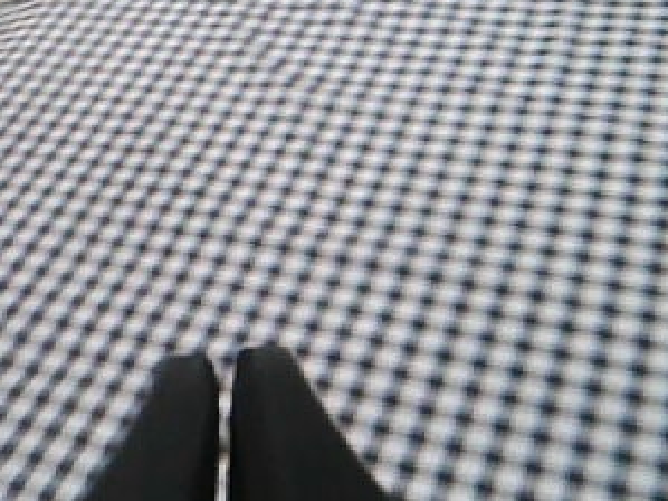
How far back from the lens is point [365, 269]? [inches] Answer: 29.3 in from the camera.
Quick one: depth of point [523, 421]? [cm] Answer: The camera is 63.9 cm from point [523, 421].
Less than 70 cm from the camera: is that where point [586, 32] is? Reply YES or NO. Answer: NO
